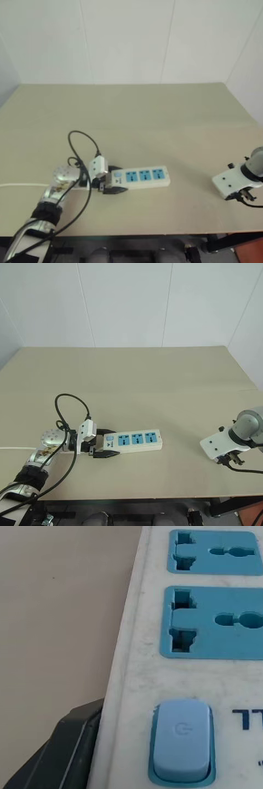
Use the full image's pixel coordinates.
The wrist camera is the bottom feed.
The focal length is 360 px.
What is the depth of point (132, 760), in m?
0.069
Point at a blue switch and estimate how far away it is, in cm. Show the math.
Position in the image: (182, 740)
Edges: (182, 699), (182, 786)
Size in the image = 786 - 699 = 87 px
Physical size ≈ 1.8 cm
Distance from the camera = focal length * physical size / size in the image = 360 * 1.8 / 87 = 7.4 cm
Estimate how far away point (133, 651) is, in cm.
9.3
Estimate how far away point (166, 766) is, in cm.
6.6
